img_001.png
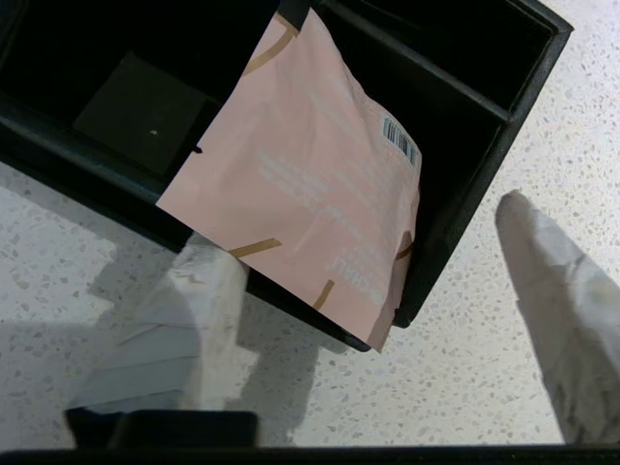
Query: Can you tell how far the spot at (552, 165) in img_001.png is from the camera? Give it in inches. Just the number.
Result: 9.5
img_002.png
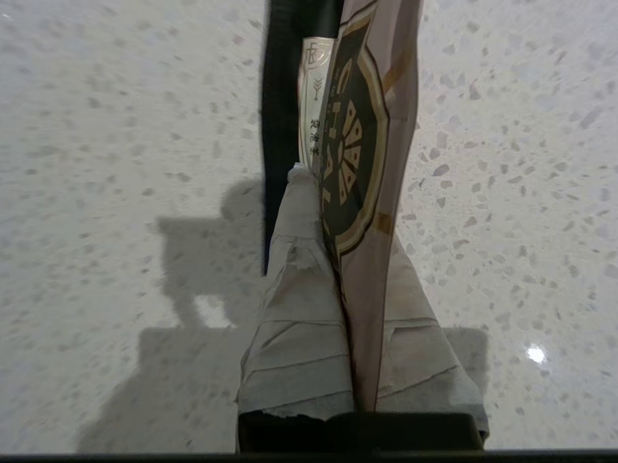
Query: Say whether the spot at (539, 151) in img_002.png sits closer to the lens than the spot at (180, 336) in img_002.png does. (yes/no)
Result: yes
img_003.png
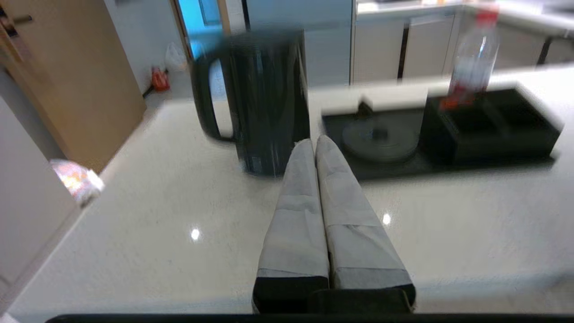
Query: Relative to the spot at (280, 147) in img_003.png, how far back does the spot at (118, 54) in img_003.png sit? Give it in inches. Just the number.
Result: 85.2
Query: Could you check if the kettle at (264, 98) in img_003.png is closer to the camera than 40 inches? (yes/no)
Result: yes
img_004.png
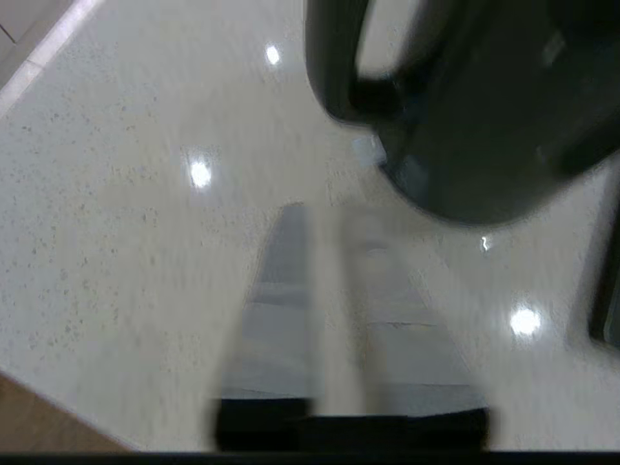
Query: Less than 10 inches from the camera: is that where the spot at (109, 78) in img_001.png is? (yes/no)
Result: yes
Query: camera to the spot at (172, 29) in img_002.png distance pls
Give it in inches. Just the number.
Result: 4.9
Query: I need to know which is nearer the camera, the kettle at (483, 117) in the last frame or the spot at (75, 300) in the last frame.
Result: kettle at (483, 117) in the last frame
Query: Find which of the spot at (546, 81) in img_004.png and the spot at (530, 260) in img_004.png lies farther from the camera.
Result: spot at (530, 260) in img_004.png
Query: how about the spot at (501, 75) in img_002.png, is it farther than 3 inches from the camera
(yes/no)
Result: yes
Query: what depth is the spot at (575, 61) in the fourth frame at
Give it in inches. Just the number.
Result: 6.2
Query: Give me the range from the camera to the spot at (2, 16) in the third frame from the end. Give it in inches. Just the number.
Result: 5.0
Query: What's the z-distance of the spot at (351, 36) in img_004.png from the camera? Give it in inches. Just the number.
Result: 6.6
